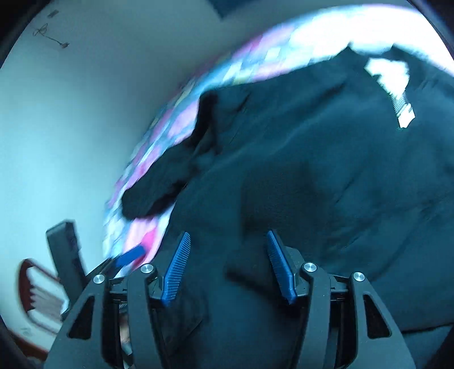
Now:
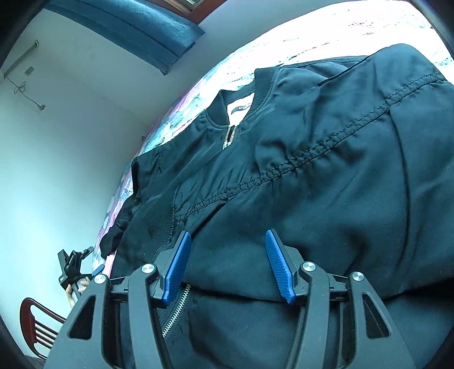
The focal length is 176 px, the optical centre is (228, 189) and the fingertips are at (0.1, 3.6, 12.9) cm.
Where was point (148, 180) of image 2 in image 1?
[233, 122]
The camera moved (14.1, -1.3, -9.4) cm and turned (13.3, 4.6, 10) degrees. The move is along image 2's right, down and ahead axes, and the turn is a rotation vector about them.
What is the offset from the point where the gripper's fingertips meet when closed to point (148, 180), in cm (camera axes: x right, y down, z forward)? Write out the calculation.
In image 1: (233, 122)
Lens distortion: too large to triangulate
Estimated depth ≈ 33.4 cm
Right of the camera ≈ -16.4 cm
Down from the camera ≈ -1.9 cm
Offset = (right, down, depth) − fingertips = (-16.4, -1.9, 33.4) − (0.1, 3.6, 12.9) = (-16.5, -5.5, 20.5) cm
If I closed now, would that point be between the fingertips? no
